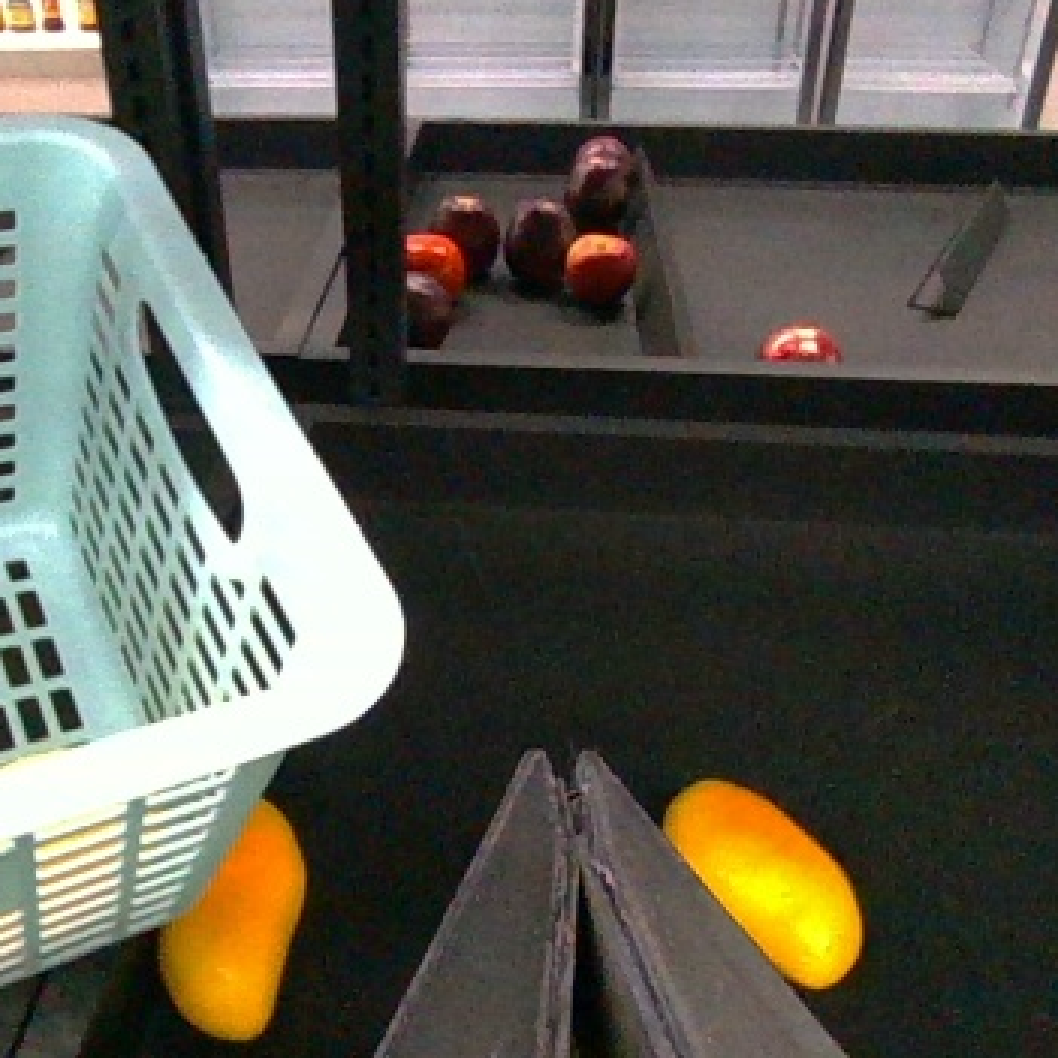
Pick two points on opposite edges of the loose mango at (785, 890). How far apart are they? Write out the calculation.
Physical size ≈ 11.2 cm
Edge pixels: (693, 783), (851, 966)
Apparent size = sqrt((851 - 693)^2 + (966 - 783)^2) = 242 px
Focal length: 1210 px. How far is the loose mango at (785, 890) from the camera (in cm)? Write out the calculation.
Depth = focal length * physical size / apparent size = 1210 * 11.2 / 242 = 56.0 cm
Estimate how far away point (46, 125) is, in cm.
44.9
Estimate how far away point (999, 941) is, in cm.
57.7
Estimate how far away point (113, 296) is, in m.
0.449
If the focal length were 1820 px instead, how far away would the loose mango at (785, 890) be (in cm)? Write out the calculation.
Depth = focal length * physical size / apparent size = 1820 * 11.2 / 242 = 84.2 cm
